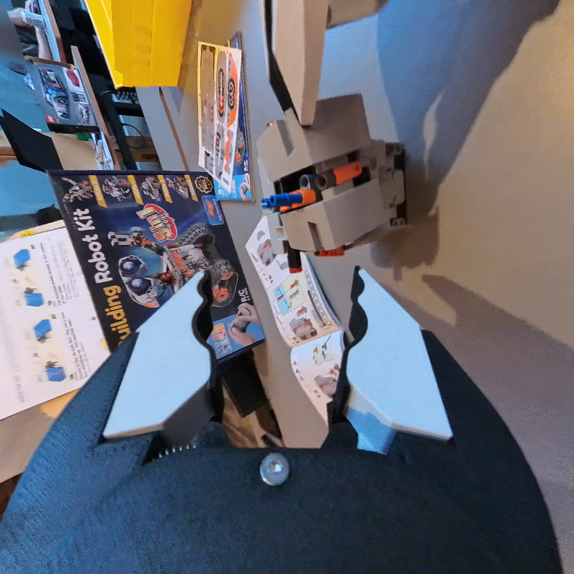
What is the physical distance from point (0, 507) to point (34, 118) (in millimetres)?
5686

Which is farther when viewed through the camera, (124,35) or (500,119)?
(124,35)

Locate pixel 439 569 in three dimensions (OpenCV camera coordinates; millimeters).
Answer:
(23, 43, 38)

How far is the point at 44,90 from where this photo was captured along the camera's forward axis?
5.012 ft

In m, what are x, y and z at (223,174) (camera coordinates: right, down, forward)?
(-0.103, -0.179, 0.410)

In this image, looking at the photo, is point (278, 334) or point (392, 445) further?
point (278, 334)

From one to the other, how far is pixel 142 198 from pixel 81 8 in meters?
3.247

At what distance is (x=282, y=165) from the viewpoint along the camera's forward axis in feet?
0.401

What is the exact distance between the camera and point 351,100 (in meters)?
0.123

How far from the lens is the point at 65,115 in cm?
157.2

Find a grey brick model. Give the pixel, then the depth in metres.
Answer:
(334, 192), 0.127 metres

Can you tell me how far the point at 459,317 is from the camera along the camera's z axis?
0.189m

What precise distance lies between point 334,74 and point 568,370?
26.9cm

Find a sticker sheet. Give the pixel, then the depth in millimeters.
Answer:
(223, 113), 368 millimeters

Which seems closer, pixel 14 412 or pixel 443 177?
pixel 443 177

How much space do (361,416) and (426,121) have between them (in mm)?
196

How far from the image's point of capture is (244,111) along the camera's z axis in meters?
0.328

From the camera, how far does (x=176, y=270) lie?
15.39 inches

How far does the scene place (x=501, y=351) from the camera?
0.174 metres
